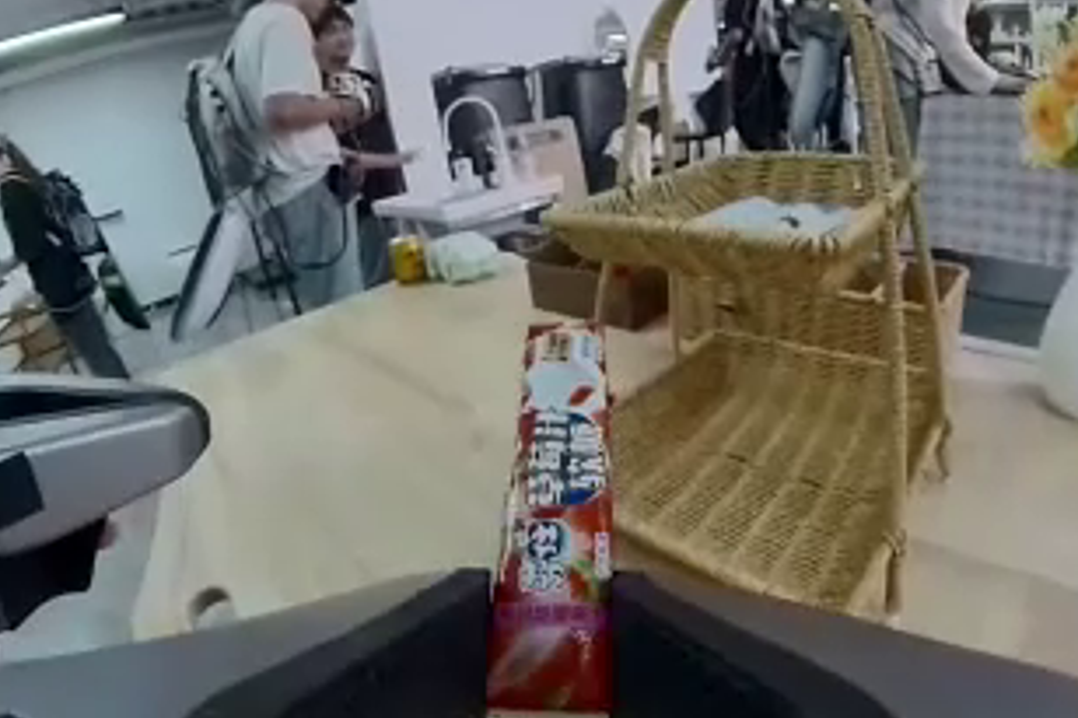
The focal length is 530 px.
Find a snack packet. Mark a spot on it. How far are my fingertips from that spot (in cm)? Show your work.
Where the fingertips would meet: pixel (527, 562), depth ≈ 10.7 cm
Snack packet: pixel (551, 586), depth ≈ 11.0 cm
Ahead = object depth - fingertip depth = 11.0 - 10.7 = 0.3 cm
Right of the fingertips ≈ 0.5 cm
Down from the fingertips ≈ 0.7 cm
Distance = √(ahead² + right² + down²) = √(0.3² + 0.5² + 0.7²) = 0.9 cm
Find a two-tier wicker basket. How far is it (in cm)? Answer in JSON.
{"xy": [768, 460], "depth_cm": 36.0}
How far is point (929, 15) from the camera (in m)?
1.345
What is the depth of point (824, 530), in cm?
28.8
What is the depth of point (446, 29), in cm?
250.0
